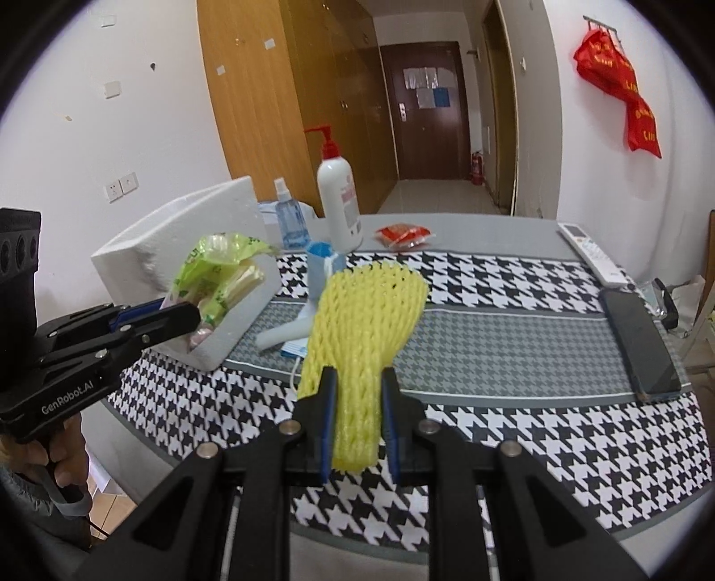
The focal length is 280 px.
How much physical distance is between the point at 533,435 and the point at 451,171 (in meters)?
3.899

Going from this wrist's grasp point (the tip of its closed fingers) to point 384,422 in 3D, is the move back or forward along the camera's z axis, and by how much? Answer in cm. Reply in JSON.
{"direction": "back", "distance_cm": 3.6}

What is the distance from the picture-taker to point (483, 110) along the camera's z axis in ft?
7.890

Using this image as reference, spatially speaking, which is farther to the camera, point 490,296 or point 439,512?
point 490,296

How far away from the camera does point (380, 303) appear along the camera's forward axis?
0.442 feet

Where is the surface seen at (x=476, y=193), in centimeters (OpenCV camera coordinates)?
(140.8, -132.0, 286.1)

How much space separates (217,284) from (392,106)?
3.889 metres

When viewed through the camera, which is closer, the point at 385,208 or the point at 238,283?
the point at 238,283

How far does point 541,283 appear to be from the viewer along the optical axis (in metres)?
0.293

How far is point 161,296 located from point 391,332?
0.206m

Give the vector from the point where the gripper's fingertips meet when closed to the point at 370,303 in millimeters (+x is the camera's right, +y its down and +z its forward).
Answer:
(5, -37, 7)

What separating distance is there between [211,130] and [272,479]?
183.4cm

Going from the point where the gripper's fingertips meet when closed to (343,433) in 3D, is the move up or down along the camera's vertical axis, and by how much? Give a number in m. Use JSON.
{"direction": "down", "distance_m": 0.018}

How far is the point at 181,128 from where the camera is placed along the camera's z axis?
1.032 m

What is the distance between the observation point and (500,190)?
233.0cm

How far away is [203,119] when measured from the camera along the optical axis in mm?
1156

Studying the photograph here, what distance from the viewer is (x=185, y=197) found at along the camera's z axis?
322mm

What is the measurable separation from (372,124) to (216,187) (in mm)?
2730

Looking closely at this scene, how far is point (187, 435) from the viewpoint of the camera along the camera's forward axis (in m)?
0.203

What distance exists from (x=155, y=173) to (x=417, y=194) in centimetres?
273.5

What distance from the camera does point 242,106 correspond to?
1171mm

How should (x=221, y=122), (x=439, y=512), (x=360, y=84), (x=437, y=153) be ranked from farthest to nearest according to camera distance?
(x=437, y=153), (x=360, y=84), (x=221, y=122), (x=439, y=512)

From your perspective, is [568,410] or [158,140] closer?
[568,410]

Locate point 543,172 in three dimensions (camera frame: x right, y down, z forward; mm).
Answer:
(1002, -711, 1105)

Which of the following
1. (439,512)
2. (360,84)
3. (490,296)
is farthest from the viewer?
(360,84)

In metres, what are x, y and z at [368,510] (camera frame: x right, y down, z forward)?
(0.007, 0.137, 0.144)

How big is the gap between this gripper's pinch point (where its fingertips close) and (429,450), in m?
0.061
